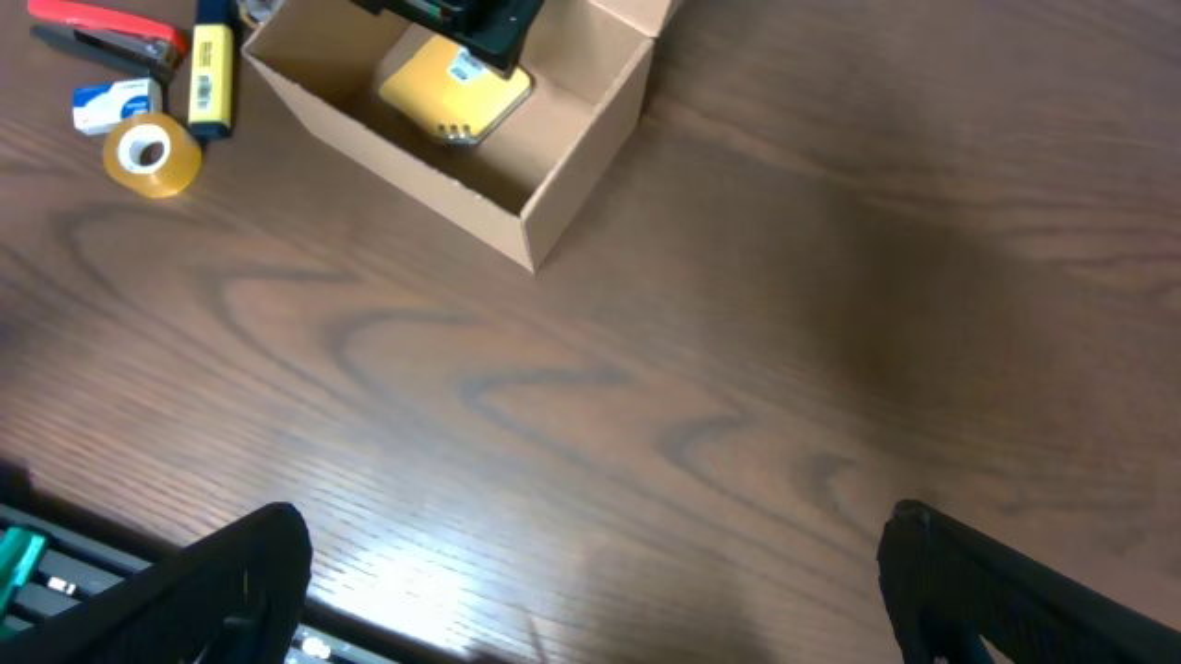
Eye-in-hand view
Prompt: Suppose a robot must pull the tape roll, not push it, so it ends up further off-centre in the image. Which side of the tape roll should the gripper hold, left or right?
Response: left

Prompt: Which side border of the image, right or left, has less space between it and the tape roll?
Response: left

